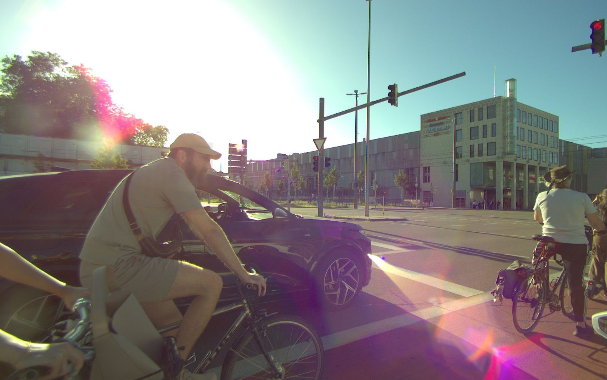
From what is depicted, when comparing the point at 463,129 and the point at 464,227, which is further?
the point at 463,129

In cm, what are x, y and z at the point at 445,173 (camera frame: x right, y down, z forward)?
(3087, -391, 6853)

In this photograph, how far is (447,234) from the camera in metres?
11.2

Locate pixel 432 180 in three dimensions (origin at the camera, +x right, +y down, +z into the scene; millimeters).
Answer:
(28862, -2692, 71173)

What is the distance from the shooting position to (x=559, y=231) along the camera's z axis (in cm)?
347

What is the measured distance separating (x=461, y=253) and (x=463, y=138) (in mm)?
66108

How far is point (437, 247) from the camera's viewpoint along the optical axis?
27.8ft

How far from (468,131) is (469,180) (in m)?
9.80

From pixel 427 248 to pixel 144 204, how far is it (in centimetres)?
800

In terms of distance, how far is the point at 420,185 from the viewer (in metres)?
73.4

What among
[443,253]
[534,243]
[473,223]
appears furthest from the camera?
[473,223]

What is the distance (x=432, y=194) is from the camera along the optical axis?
71158 millimetres

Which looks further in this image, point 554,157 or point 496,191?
point 554,157

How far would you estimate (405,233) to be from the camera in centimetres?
1098

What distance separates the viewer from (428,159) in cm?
7204

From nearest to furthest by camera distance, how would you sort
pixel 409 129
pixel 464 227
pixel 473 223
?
1. pixel 464 227
2. pixel 473 223
3. pixel 409 129

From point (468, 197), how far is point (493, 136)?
12501 millimetres

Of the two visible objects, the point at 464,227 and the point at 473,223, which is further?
the point at 473,223

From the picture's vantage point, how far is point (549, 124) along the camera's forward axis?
7258 cm

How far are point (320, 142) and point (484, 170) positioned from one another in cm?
5912

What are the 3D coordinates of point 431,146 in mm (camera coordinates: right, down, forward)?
(28746, -10204, 71534)

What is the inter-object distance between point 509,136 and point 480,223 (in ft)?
176

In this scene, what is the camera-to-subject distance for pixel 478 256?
24.1 ft
